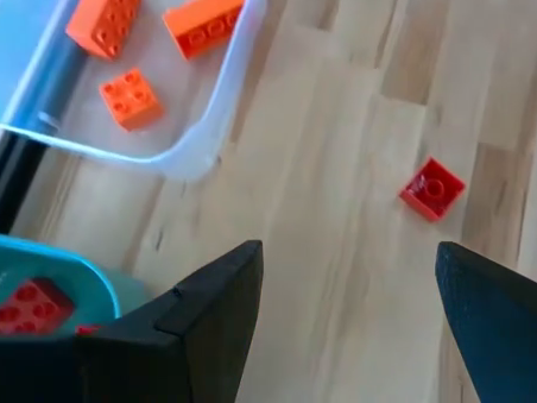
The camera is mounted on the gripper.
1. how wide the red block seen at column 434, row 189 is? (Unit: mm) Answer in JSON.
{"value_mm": 31}
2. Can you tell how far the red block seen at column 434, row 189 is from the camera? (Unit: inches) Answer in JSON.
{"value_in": 10.7}
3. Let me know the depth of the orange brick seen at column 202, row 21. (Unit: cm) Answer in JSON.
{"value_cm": 27.8}
